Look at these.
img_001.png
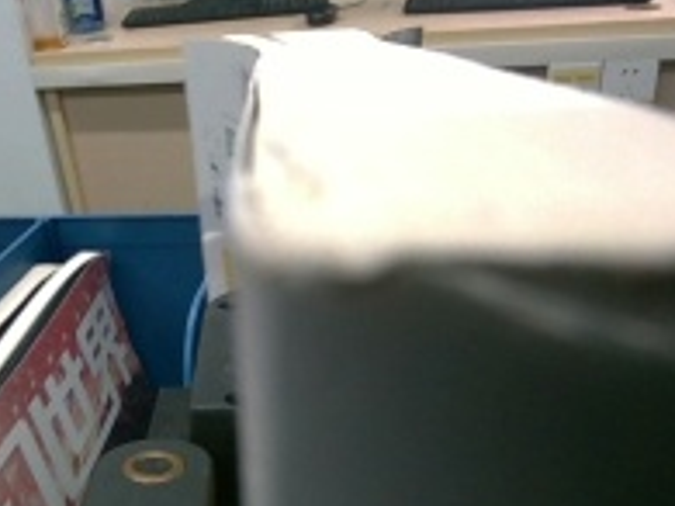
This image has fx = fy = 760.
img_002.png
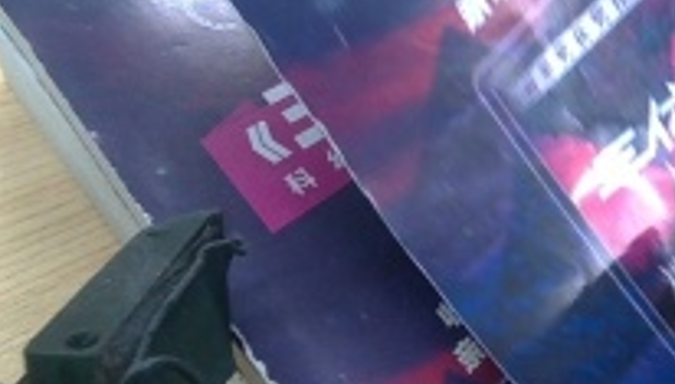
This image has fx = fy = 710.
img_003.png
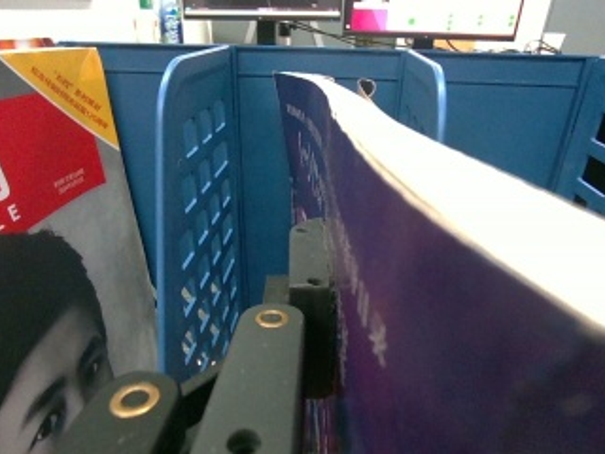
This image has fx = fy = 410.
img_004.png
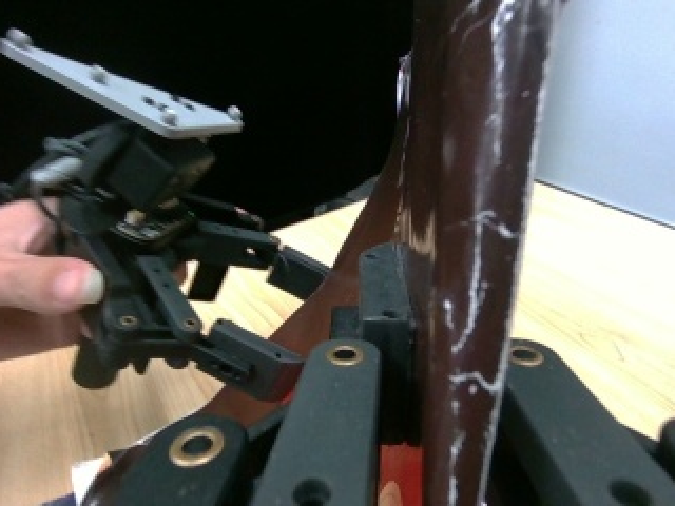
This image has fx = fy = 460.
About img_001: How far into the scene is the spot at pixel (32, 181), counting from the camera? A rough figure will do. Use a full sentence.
The spot at pixel (32, 181) has a depth from the camera of 5 feet.
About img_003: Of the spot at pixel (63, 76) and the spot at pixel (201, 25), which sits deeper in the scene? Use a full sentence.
Between the spot at pixel (63, 76) and the spot at pixel (201, 25), the more distant from the lens is the spot at pixel (201, 25).
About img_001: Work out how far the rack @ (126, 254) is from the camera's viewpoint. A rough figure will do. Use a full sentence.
The estimated depth of the rack @ (126, 254) from the camera is 1 foot.
